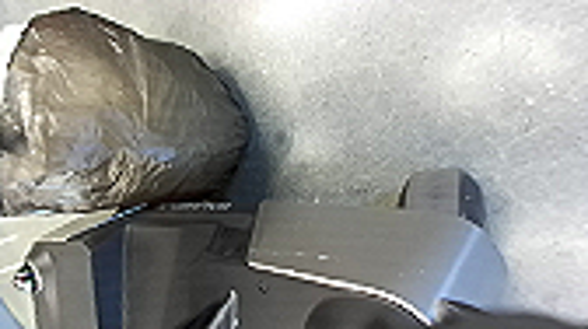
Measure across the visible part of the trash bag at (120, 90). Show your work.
Physical size ≈ 22.5 cm
Edge pixels: (118, 27), (126, 206)
Apparent size = √((126 - 118)² + (206 - 27)²) = 179 px
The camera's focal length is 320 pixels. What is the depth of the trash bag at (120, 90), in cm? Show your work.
Depth = focal length × physical size / apparent size = 320 × 22.5 / 179 = 40.2 cm
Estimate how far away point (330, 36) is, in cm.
45.5
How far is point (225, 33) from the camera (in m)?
0.555
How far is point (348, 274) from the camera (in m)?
0.212
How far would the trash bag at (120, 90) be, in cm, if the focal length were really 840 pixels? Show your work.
Depth = focal length × physical size / apparent size = 840 × 22.5 / 179 = 105.6 cm
